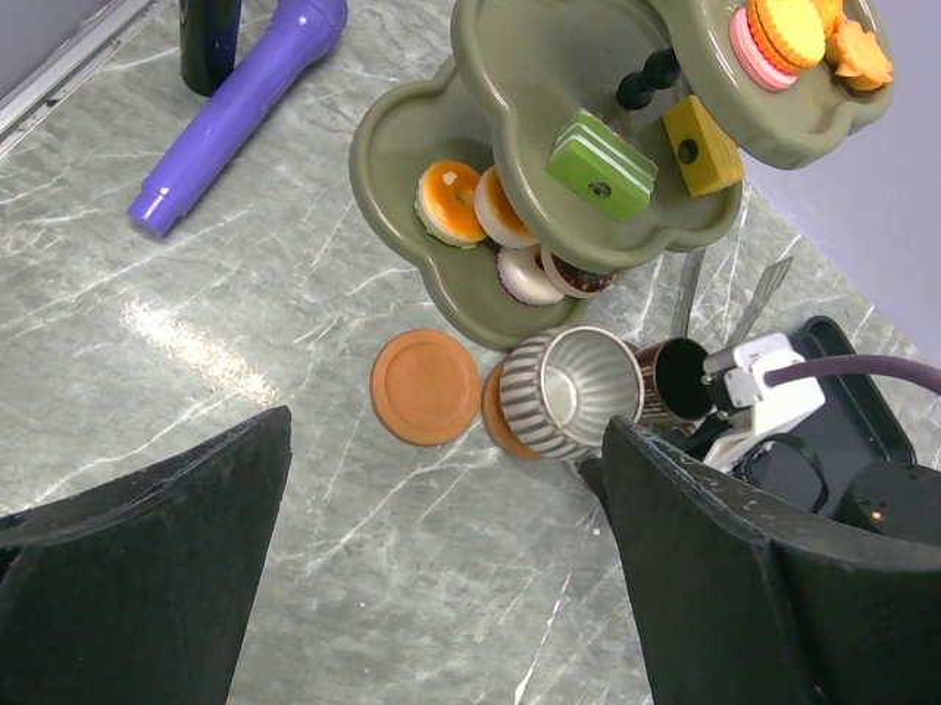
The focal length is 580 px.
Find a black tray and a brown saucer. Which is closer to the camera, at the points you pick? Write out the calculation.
Black tray: pixel (854, 432), depth: about 67.2 cm
Brown saucer: pixel (427, 378), depth: about 44.9 cm
Comparison: 44.9 < 67.2
Closer: brown saucer
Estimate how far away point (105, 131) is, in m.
0.386
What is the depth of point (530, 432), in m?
0.419
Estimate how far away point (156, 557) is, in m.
0.086
